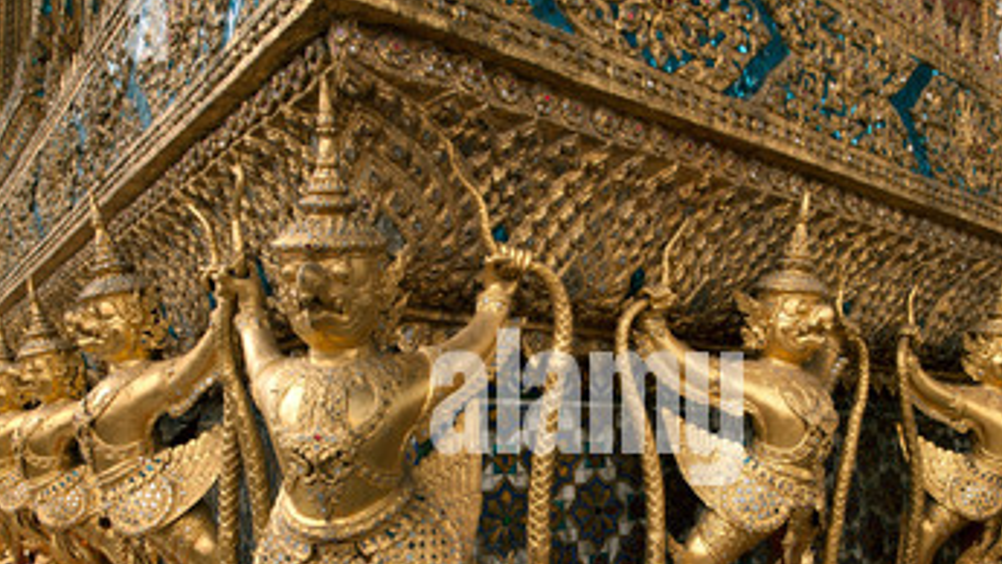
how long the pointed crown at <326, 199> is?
0.26m
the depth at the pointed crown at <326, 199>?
1.64m
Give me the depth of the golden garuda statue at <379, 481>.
1.70m
